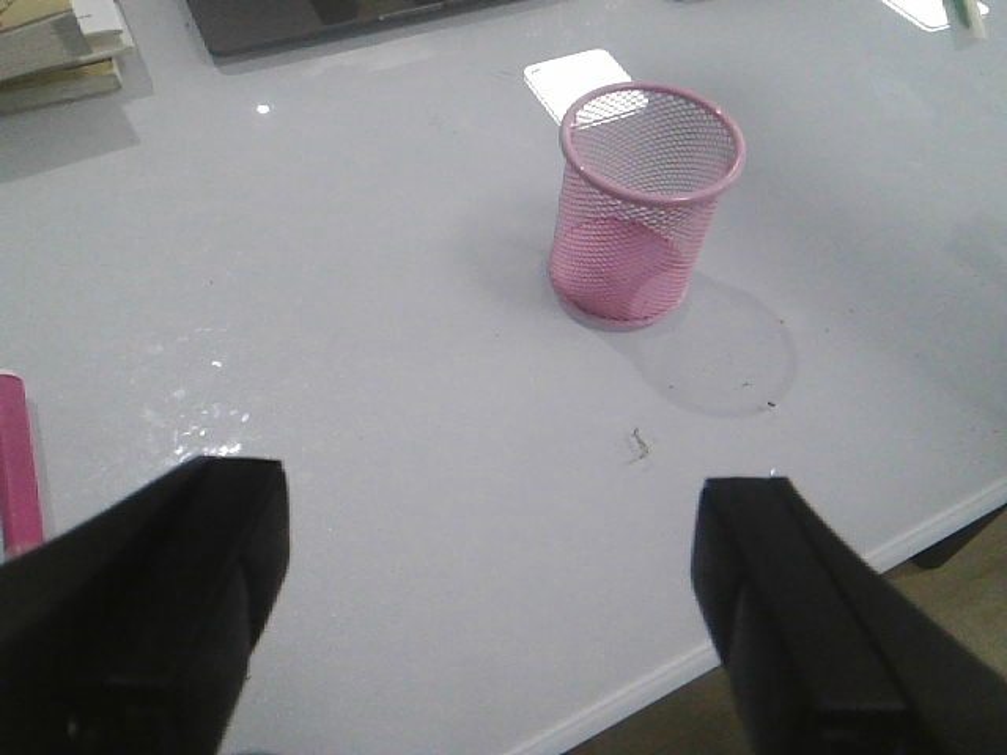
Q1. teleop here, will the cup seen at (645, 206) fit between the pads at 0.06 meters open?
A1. No.

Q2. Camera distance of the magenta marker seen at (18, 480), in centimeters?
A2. 35.2

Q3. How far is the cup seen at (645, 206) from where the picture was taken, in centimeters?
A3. 35.4

